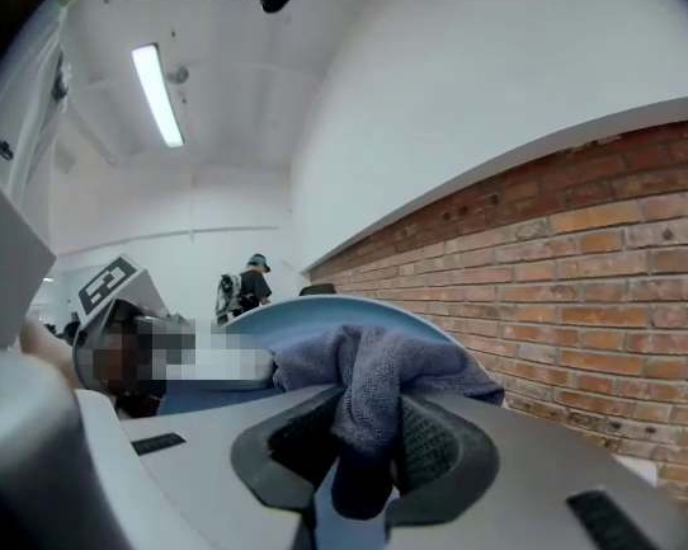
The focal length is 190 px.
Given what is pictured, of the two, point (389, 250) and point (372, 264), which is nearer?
point (389, 250)

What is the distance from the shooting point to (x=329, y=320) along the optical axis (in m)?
0.14

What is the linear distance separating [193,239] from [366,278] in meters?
2.80

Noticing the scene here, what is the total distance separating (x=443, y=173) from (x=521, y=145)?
0.775ft

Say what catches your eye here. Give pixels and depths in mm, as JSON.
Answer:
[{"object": "plate", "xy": [325, 324], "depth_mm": 143}, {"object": "cloth", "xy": [370, 385], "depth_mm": 84}]

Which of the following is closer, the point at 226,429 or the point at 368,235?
the point at 226,429

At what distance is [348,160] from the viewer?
1075mm

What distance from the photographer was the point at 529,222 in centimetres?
38.5

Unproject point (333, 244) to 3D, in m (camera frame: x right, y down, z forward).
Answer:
(-0.081, -0.224, 1.408)

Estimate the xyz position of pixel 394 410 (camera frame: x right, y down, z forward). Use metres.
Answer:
(0.024, 0.068, 0.080)

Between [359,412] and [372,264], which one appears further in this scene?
[372,264]

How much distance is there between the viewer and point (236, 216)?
2.79 m

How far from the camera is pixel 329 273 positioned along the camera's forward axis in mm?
2039

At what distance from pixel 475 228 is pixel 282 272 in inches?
107.63

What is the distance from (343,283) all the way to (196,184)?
118.73 inches

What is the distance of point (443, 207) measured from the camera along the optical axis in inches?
26.35

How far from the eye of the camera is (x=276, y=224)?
297.0cm

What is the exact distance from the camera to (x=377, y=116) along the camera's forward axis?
75.9cm
